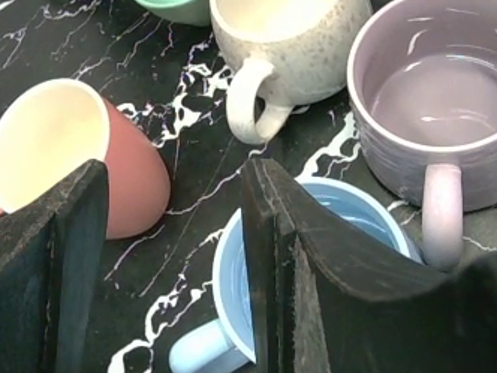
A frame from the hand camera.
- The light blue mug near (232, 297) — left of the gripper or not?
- no
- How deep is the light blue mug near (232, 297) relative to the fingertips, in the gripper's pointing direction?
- Approximately 24 millimeters.
